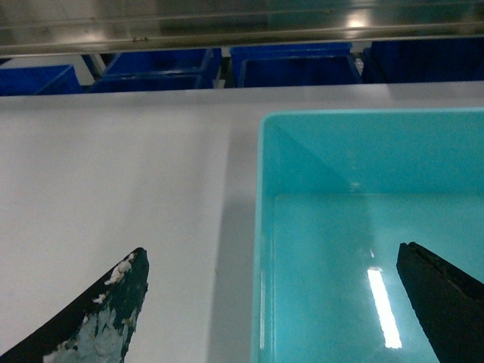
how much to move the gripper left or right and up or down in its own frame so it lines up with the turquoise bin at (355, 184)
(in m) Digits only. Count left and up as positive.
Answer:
[-0.092, -0.070]
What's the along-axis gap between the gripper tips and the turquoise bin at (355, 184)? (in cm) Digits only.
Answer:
16.7
